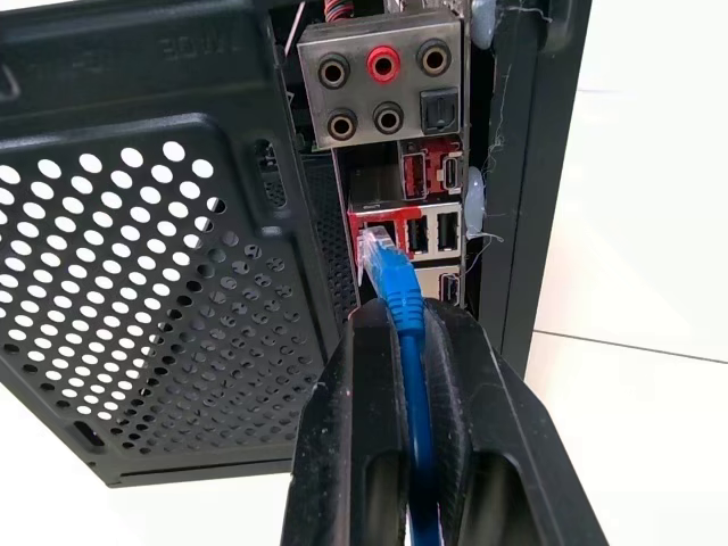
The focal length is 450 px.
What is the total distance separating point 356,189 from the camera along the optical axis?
126 millimetres

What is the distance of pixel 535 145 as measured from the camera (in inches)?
4.26

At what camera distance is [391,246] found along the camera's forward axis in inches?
4.56

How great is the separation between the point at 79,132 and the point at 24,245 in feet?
0.131

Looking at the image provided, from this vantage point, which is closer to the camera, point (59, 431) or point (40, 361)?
point (40, 361)

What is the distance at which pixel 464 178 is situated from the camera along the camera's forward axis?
117 mm

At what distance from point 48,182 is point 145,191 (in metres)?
0.023

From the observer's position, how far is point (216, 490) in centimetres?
20.6

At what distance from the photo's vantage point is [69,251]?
0.123m

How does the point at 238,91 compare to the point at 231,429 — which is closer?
the point at 238,91

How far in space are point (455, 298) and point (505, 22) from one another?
0.079 metres

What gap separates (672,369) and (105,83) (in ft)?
0.833

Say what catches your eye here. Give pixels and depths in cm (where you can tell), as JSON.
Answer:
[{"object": "port", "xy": [389, 230], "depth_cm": 12.6}, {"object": "blue ethernet cable", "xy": [398, 299]}]

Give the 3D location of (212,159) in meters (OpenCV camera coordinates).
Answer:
(-0.035, -0.028, 0.108)

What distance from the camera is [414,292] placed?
0.092 meters

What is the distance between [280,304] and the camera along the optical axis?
0.455 feet

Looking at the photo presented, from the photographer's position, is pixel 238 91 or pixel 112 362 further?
pixel 112 362

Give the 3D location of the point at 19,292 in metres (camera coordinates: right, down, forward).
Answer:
(-0.099, 0.005, 0.131)
